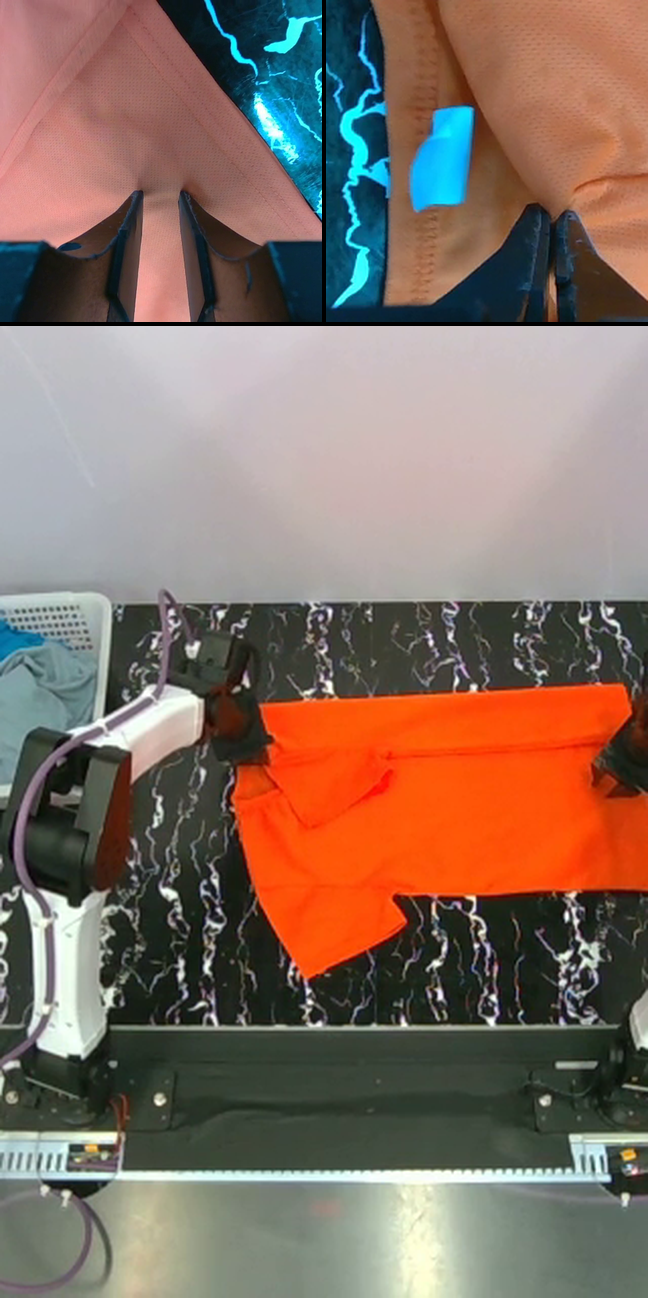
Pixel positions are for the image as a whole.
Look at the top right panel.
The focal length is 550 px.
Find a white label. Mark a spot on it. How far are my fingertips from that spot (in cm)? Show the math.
Where the fingertips would meet: pixel (554, 224), depth ≈ 14.9 cm
White label: pixel (441, 157), depth ≈ 14.1 cm
Ahead = object depth - fingertip depth = 14.1 - 14.9 = -0.8 cm
Right of the fingertips ≈ -2.9 cm
Down from the fingertips ≈ -1.8 cm
Straight-line distance = √(ahead² + right² + down²) = √((-0.8)² + (-2.9)² + (-1.8)²) = 3.5 cm
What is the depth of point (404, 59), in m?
0.131
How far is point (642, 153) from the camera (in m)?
0.159
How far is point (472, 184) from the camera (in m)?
0.153
